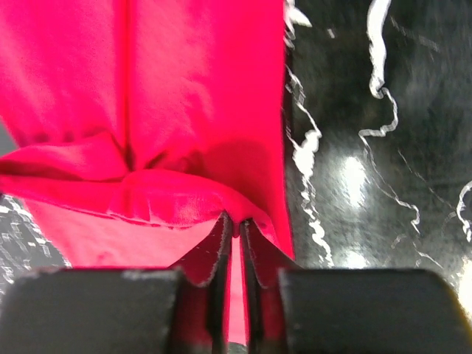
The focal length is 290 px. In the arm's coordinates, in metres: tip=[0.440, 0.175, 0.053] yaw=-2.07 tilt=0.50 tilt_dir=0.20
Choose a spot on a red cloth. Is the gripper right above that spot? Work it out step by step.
Red cloth: at (141, 105)
Where the gripper would land: (247, 198)
Gap right in the picture ≈ -0.070 m
Gap up in the picture ≈ 0.046 m
Picture right, in the arm's axes = (cos(yaw), sin(yaw)) = (cos(-2.07), sin(-2.07)) = (-0.479, -0.878)
Picture up, in the arm's axes = (-sin(yaw), cos(yaw)) = (0.878, -0.479)
Move = gap right · picture right + gap up · picture up = -0.070 · (-0.479, -0.878) + 0.046 · (0.878, -0.479) = (0.074, 0.039) m
Goal = tip + move = (0.440, 0.175) + (0.074, 0.039) = (0.514, 0.214) m
Distance to move = √(0.074² + 0.039²) = 0.084 m
Lined up (within 0.02 m)? 0.084 ≥ 0.02, so no
